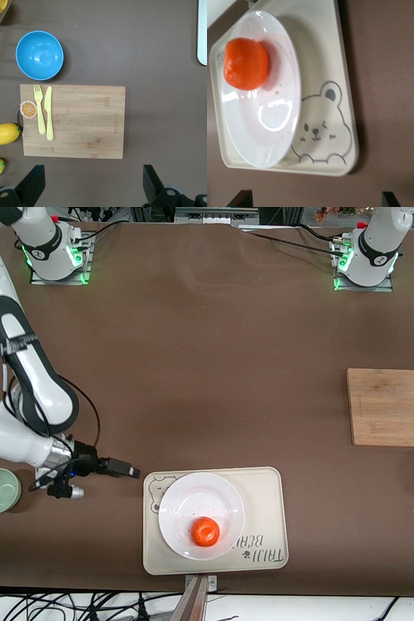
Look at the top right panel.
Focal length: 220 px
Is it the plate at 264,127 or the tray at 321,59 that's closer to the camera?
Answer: Going with the tray.
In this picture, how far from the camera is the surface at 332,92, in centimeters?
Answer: About 25.8 cm from the camera.
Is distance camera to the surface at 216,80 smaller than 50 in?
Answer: Yes.
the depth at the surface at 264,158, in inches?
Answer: Around 13.5 in.
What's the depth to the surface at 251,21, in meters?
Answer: It's 0.336 m away.
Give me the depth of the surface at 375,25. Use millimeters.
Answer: Somewhere near 217 mm.
